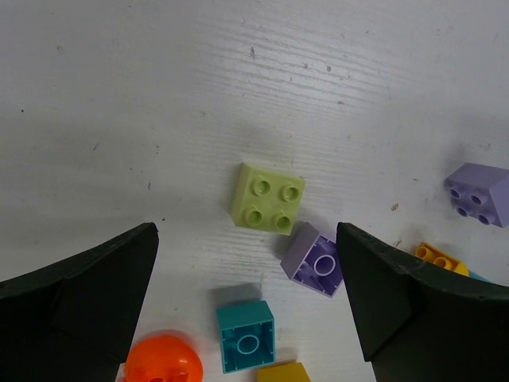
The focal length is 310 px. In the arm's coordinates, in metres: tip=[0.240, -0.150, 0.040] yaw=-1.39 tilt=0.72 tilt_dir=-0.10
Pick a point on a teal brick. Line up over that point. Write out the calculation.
Teal brick: at (246, 324)
Spot straight below the gripper: (240, 223)
Gap right in the image ≈ 0.002 m
Gap up in the image ≈ -0.059 m
Image right, in the arm's axes = (cos(yaw), sin(yaw)) = (cos(-1.39), sin(-1.39)) = (0.180, -0.984)
Image up, in the arm's axes = (-sin(yaw), cos(yaw)) = (0.984, 0.180)
Move = gap right · image right + gap up · image up = 0.002 · (0.180, -0.984) + (-0.059) · (0.984, 0.180) = (-0.058, -0.013) m
Goal = tip + move = (0.240, -0.150) + (-0.058, -0.013) = (0.182, -0.163) m
Distance to move = √((-0.058)² + (-0.013)²) = 0.059 m
Lined up already (within 0.02 m)? 0.059 ≥ 0.02, so no
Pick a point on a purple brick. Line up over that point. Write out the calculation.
Purple brick: at (478, 187)
Spot straight below the gripper: (240, 223)
Gap right in the image ≈ 0.147 m
Gap up in the image ≈ 0.012 m
Image right, in the arm's axes = (cos(yaw), sin(yaw)) = (cos(-1.39), sin(-1.39)) = (0.180, -0.984)
Image up, in the arm's axes = (-sin(yaw), cos(yaw)) = (0.984, 0.180)
Move = gap right · image right + gap up · image up = 0.147 · (0.180, -0.984) + 0.012 · (0.984, 0.180) = (0.038, -0.142) m
Goal = tip + move = (0.240, -0.150) + (0.038, -0.142) = (0.278, -0.292) m
Distance to move = √(0.038² + (-0.142)²) = 0.147 m
Lined up already (within 0.02 m)? 0.147 ≥ 0.02, so no
